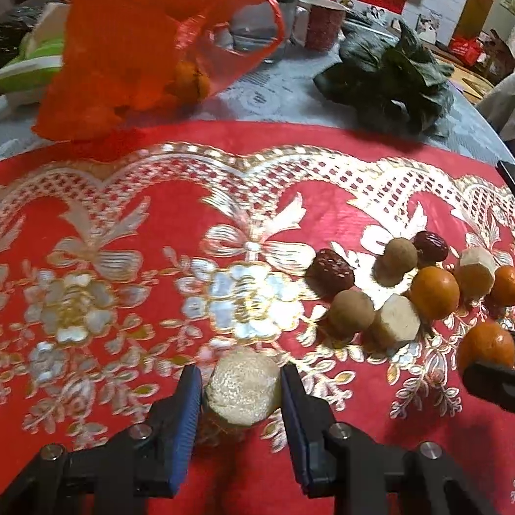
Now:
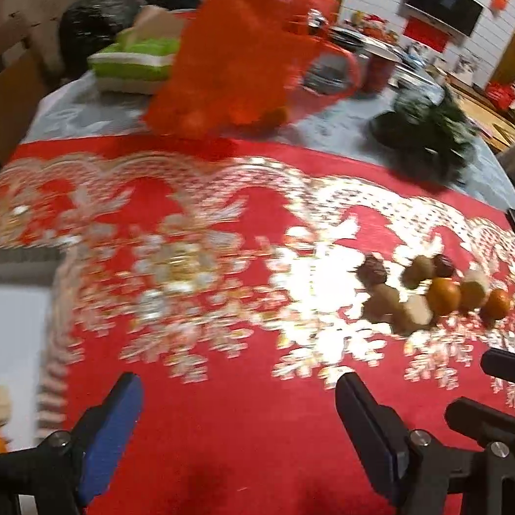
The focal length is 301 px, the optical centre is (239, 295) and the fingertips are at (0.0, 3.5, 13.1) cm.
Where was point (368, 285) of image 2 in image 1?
[323, 293]
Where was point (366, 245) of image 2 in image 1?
[318, 235]
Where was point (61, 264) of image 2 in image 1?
out of view
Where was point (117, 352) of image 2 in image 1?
[19, 422]
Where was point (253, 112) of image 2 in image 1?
[153, 89]
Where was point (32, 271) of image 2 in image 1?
out of view
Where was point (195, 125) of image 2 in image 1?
[89, 122]
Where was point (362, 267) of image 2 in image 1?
[312, 269]
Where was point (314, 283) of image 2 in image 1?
[245, 303]
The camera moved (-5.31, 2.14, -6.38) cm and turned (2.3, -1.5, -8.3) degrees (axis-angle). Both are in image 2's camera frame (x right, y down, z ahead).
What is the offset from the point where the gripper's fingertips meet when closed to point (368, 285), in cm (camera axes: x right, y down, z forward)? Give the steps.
Same point in image 1: (323, 293)
Lens distortion: too large to triangulate
Depth ≈ 23.7 cm
Right of the camera ≈ 10.8 cm
Down from the camera ≈ -0.8 cm
Offset = (right, down, depth) - fingertips = (10.8, -0.8, 23.7) - (0.0, 3.5, 13.1) = (10.8, -4.3, 10.6) cm
Between the fingers? no
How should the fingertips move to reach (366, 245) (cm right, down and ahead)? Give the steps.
Same point in image 1: (318, 235)
Lens distortion: too large to triangulate
Depth ≈ 25.5 cm
Right of the camera ≈ 11.5 cm
Down from the camera ≈ -4.5 cm
Offset = (right, down, depth) - fingertips = (11.5, -4.5, 25.5) - (0.0, 3.5, 13.1) = (11.5, -8.0, 12.4) cm
Between the fingers? no
